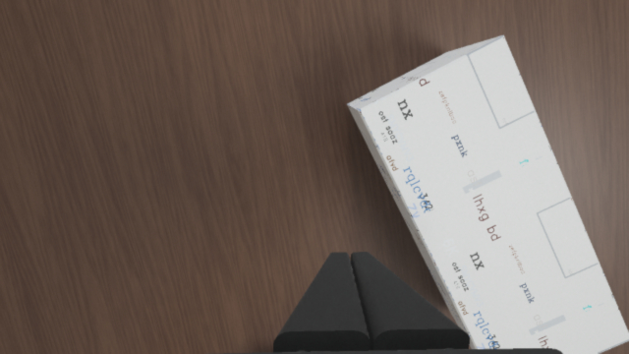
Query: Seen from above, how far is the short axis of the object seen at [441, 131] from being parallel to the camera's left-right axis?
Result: 32 deg
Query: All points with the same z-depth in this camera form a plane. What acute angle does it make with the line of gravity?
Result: 79 deg
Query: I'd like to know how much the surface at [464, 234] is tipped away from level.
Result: 0 deg
